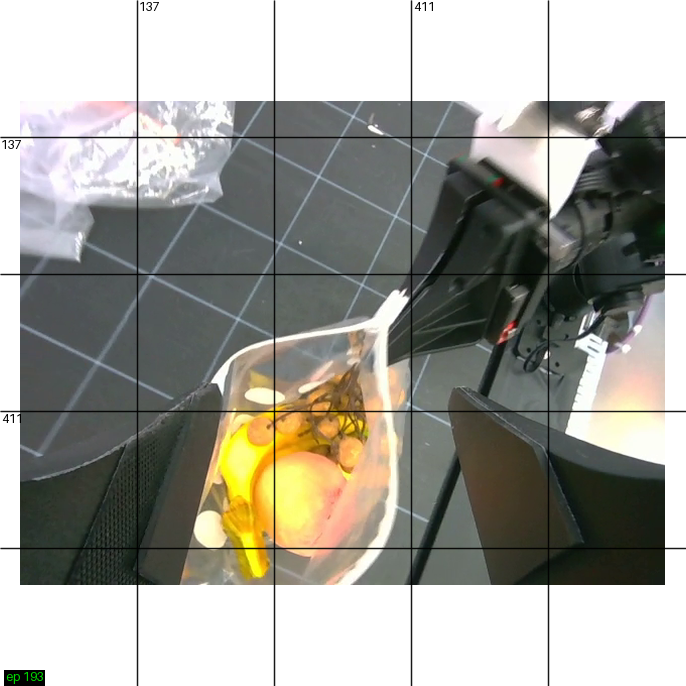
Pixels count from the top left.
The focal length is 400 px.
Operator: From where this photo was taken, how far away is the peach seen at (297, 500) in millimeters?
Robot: 287
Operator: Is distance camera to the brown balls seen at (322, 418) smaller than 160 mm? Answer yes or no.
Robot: no
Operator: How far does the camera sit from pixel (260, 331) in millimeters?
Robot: 446
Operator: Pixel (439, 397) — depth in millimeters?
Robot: 463
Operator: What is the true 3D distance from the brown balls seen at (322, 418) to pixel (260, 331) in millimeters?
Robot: 169
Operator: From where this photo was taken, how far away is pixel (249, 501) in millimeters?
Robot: 300
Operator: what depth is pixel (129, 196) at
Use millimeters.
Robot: 434
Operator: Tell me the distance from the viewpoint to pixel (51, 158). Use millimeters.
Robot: 415
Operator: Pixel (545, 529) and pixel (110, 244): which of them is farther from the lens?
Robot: pixel (110, 244)
